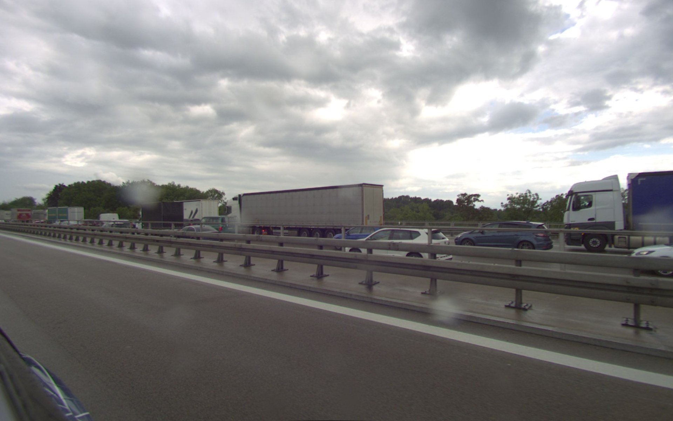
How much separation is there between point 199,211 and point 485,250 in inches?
1766

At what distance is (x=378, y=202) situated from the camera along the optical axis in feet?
78.0

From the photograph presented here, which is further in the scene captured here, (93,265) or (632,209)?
(632,209)

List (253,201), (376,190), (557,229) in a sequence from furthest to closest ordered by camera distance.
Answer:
(253,201), (376,190), (557,229)

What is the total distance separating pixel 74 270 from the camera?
32.1 feet

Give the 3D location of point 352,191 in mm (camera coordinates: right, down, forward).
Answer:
(1451, -1204, 23532)

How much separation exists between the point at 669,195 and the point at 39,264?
2609 centimetres

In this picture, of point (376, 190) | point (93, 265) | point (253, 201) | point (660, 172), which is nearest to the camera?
point (93, 265)

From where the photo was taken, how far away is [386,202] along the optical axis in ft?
80.7

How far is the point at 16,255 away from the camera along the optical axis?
1435 cm

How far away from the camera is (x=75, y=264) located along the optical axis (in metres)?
11.0

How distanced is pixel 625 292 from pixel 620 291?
4 cm

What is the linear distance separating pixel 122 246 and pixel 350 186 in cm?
1364

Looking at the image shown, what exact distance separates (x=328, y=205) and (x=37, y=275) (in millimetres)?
17510

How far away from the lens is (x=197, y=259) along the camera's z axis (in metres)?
11.0

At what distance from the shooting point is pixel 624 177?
1773 cm

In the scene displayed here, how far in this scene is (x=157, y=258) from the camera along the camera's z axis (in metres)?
11.8

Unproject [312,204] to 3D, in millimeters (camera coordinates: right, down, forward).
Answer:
(-1400, -332, 25919)

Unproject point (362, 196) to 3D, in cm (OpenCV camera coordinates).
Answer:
(204, -79, 2296)

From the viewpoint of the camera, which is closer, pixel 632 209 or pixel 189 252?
pixel 189 252

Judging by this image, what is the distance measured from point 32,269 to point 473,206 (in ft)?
163

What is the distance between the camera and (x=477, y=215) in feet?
161
